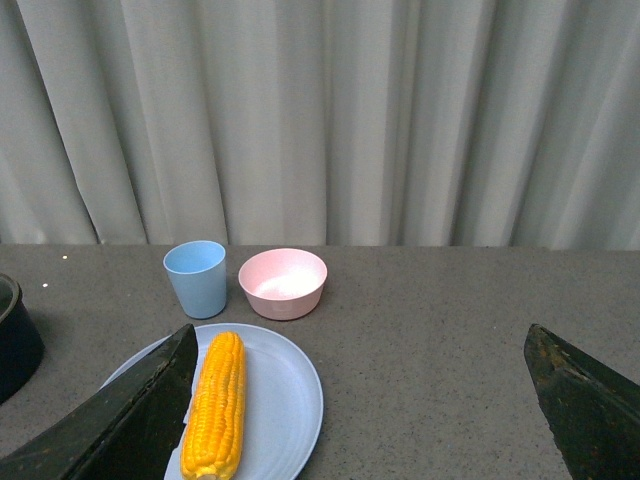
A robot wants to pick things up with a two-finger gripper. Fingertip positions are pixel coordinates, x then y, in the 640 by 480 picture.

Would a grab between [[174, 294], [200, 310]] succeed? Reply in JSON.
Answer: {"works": false, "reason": "finger_hits_object"}

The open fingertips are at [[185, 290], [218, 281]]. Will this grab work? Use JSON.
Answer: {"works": false, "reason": "too_narrow"}

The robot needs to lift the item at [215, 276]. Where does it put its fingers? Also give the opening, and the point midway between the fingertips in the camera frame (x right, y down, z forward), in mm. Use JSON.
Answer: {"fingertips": [[168, 296], [234, 276]], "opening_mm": 85, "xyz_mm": [-150, 52, 504]}

